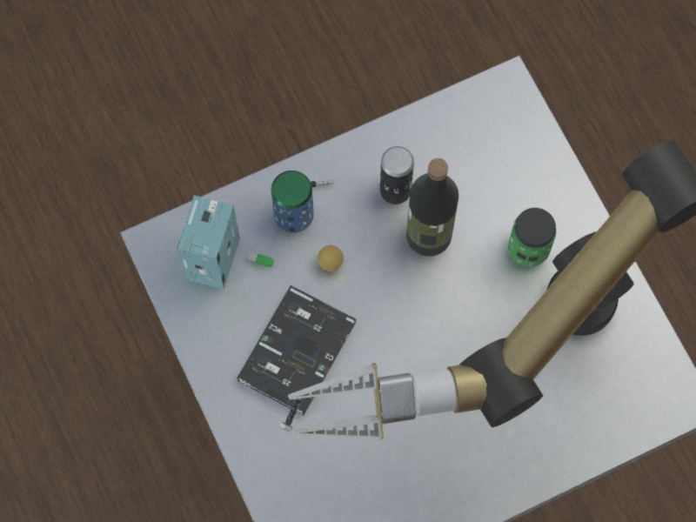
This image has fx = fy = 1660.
Question: Less than 1 m from the camera: is that where the can near x=396, y=175 is? True or false?
Answer: False.

Question: What's the depth of the ball near x=330, y=257 in this frame?
Answer: 2.7 m.

Question: How far away from the viewer does the jar near x=532, y=237 sit?
Answer: 2.6 m.

Question: What is the Euclidean distance between the box near x=209, y=242 and the jar near x=532, y=237?
Answer: 0.5 m.

